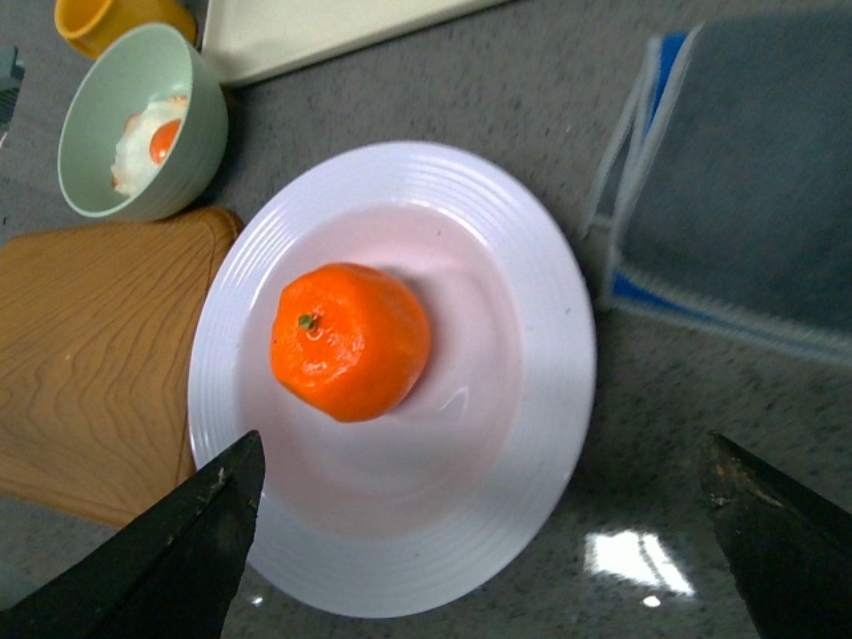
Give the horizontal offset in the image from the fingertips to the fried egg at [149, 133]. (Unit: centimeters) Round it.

21 centimeters left

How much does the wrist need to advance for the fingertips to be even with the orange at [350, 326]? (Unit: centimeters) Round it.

around 12 centimeters

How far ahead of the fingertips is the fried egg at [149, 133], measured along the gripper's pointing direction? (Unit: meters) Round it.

around 0.32 meters

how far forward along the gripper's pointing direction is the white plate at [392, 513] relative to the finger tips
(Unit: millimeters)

around 87 millimeters

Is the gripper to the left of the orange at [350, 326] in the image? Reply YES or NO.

NO

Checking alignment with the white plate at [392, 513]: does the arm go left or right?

left

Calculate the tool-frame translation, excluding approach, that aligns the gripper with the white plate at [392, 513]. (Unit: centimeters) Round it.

2 centimeters left and 12 centimeters down

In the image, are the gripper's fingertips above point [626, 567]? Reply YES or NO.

YES

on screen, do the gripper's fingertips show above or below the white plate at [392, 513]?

above

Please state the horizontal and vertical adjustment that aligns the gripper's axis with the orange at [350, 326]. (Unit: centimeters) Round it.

4 centimeters left and 4 centimeters down

